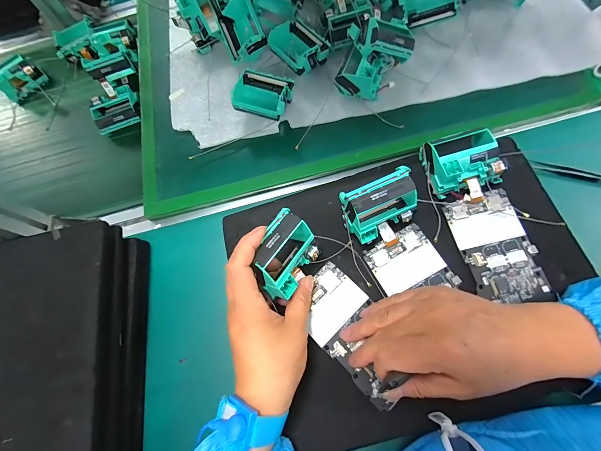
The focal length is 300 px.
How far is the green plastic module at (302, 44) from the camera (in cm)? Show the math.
Edges: (277, 25), (320, 65)
Physical size ≈ 8.3 cm
Size in the image = sqrt((320 - 277)^2 + (65 - 25)^2) = 59 px
Distance from the camera = focal length * physical size / size in the image = 300 * 8.3 / 59 = 42.2 cm
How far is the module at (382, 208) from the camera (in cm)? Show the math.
Edges: (344, 222), (416, 190)
Physical size ≈ 7.8 cm
Size in the image = sqrt((416 - 344)^2 + (222 - 190)^2) = 79 px
Distance from the camera = focal length * physical size / size in the image = 300 * 7.8 / 79 = 29.6 cm
